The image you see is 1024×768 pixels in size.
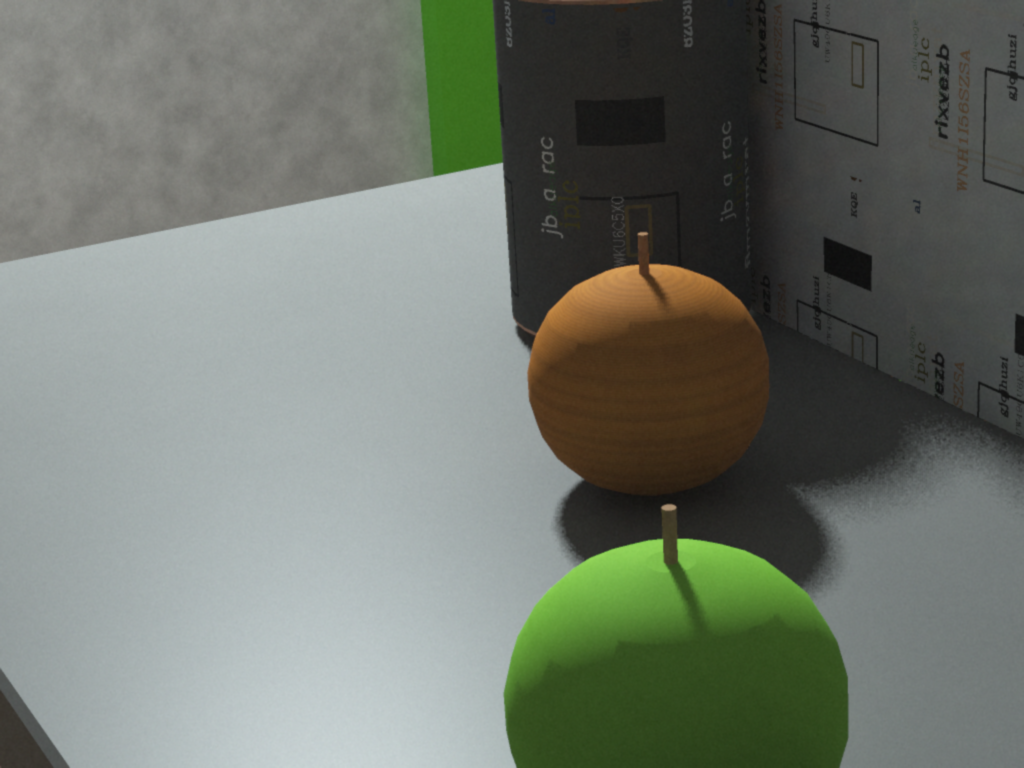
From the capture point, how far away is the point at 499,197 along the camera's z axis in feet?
2.566

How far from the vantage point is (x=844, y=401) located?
1.867 feet

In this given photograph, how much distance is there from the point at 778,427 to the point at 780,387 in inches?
1.16

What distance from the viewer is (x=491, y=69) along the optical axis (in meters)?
3.503

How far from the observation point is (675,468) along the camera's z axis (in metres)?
0.496

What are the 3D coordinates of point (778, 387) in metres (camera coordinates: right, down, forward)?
(0.075, 0.001, 0.582)

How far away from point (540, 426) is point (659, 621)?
17.2cm

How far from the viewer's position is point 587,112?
1.917 feet

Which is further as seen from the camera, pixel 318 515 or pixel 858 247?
pixel 858 247

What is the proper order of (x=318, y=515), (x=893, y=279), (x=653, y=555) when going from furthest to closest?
1. (x=893, y=279)
2. (x=318, y=515)
3. (x=653, y=555)

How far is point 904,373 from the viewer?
577mm

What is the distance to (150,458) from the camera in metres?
0.560

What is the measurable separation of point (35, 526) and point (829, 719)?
0.811 ft

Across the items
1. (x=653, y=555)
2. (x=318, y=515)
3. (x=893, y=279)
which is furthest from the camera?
(x=893, y=279)

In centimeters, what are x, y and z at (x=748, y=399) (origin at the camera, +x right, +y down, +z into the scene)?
(5.7, 0.4, 49.8)

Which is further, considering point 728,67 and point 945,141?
point 728,67

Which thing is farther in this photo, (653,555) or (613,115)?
(613,115)

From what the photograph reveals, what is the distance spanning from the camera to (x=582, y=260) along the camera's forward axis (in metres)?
0.601

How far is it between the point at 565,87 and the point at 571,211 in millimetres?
36

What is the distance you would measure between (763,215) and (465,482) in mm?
149

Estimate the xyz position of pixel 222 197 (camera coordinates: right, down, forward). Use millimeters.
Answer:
(-467, -301, 3339)

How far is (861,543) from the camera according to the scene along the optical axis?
485mm

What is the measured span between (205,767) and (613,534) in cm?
12.9
